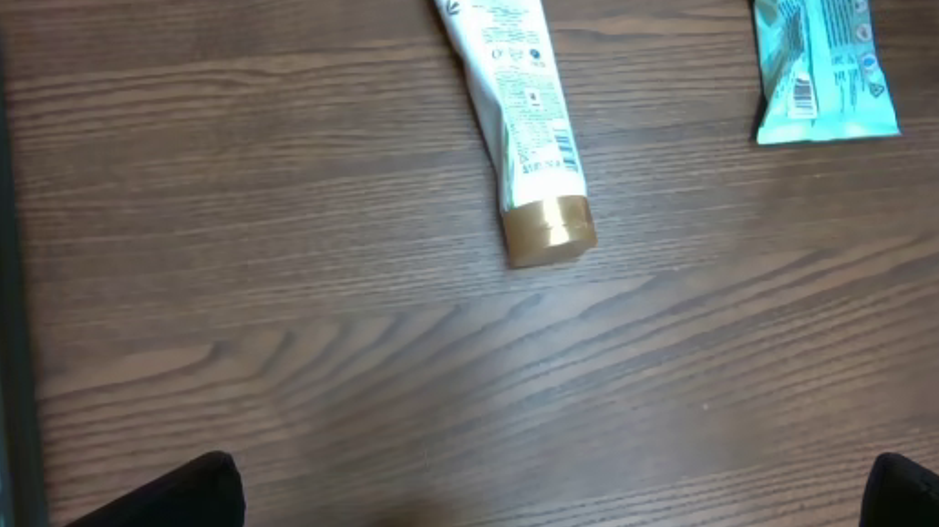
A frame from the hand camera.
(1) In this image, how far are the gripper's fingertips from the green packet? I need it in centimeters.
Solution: 35.5
